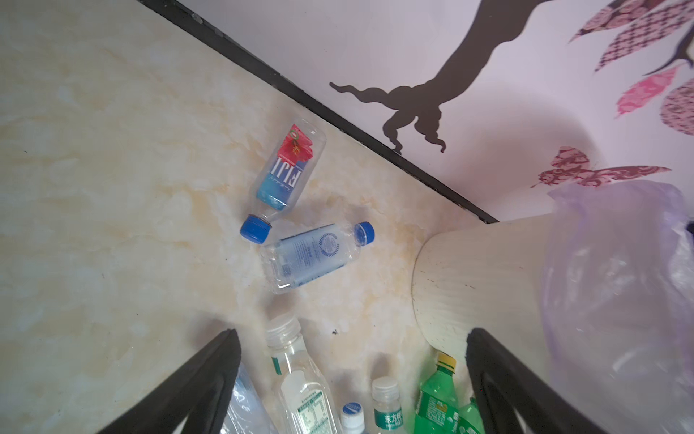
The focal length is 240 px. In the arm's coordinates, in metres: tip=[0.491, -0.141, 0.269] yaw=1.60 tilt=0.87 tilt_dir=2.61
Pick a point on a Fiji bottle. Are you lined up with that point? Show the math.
Fiji bottle: pixel (287, 173)
Where the gripper would land, going straight down: (241, 294)
Error right in the picture ≈ 0.032 m
Error up in the picture ≈ 0.135 m
Picture right, in the arm's axes = (cos(yaw), sin(yaw)) = (cos(1.60), sin(1.60)) = (-0.029, 1.000)
Picture up, in the arm's axes = (-sin(yaw), cos(yaw)) = (-1.000, -0.029)
Move = error right * picture right + error up * picture up = 0.032 * (-0.029, 1.000) + 0.135 * (-1.000, -0.029) = (-0.136, 0.028) m
New position = tip + move = (0.491, -0.141) + (-0.136, 0.028) = (0.355, -0.113) m
Length of the move = sqrt((-0.136)^2 + 0.028^2) = 0.139 m
Lined up (within 0.02 m)? 0.139 >= 0.02, so no
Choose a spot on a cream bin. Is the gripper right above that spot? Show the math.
Cream bin: pixel (477, 281)
Where the gripper would land, going straight down: (241, 294)
Error right in the picture ≈ 0.284 m
Error up in the picture ≈ 0.009 m
Picture right, in the arm's axes = (cos(yaw), sin(yaw)) = (cos(1.60), sin(1.60)) = (-0.029, 1.000)
Picture up, in the arm's axes = (-sin(yaw), cos(yaw)) = (-1.000, -0.029)
Move = error right * picture right + error up * picture up = 0.284 * (-0.029, 1.000) + 0.009 * (-1.000, -0.029) = (-0.017, 0.284) m
New position = tip + move = (0.491, -0.141) + (-0.017, 0.284) = (0.474, 0.143) m
Length of the move = sqrt((-0.017)^2 + 0.284^2) = 0.285 m
Lined up (within 0.02 m)? 0.285 >= 0.02, so no
